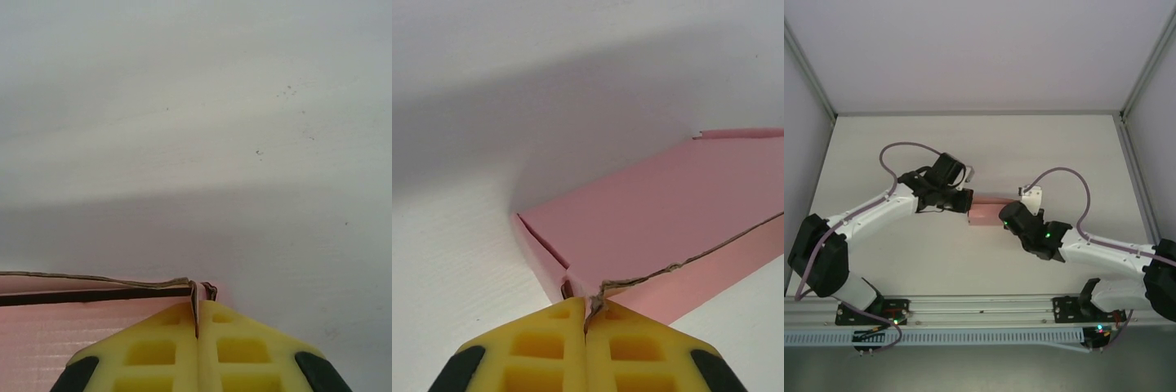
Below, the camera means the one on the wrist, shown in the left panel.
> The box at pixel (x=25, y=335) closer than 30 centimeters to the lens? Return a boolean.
true
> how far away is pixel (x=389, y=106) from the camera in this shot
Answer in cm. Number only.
25.3
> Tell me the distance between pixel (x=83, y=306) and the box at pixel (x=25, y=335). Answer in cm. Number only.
4.4
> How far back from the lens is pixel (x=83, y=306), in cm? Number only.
21.6
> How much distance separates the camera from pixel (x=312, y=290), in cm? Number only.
19.9
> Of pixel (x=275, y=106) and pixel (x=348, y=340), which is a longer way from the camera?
pixel (x=275, y=106)
